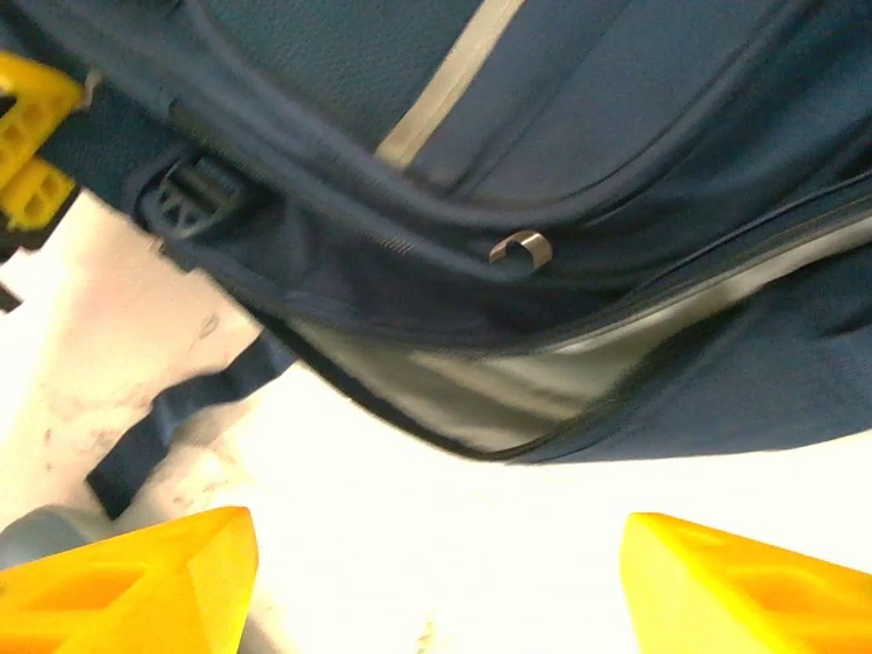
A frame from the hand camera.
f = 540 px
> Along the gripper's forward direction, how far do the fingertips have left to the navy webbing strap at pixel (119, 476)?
125 millimeters ahead.
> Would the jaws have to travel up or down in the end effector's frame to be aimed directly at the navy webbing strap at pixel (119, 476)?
Shift down.
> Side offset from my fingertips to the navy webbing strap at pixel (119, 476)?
149 millimeters to the left.
